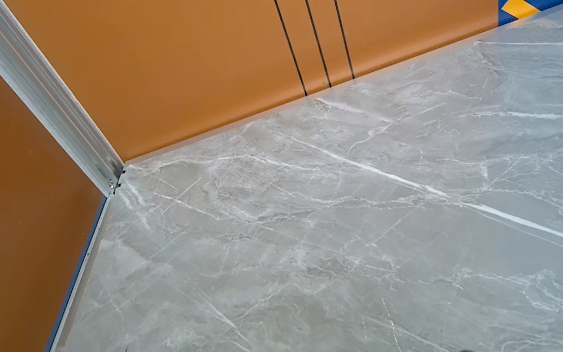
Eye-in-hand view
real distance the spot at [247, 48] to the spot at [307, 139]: 155 millimeters
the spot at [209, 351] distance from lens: 325 millimeters
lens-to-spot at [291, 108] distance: 528 millimeters
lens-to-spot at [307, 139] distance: 471 millimeters
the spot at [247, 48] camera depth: 521 millimeters
